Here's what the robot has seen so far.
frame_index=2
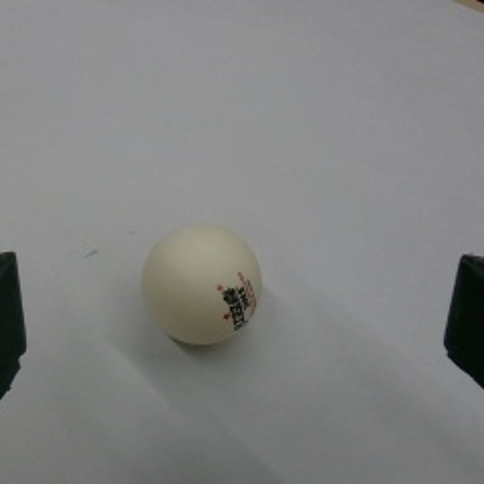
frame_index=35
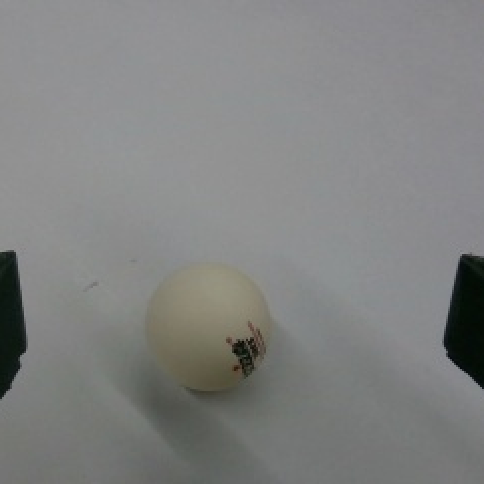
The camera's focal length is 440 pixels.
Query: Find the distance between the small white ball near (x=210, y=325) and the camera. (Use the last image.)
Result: 12.1 centimeters
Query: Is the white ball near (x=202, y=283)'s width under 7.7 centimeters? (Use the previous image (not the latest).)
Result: yes
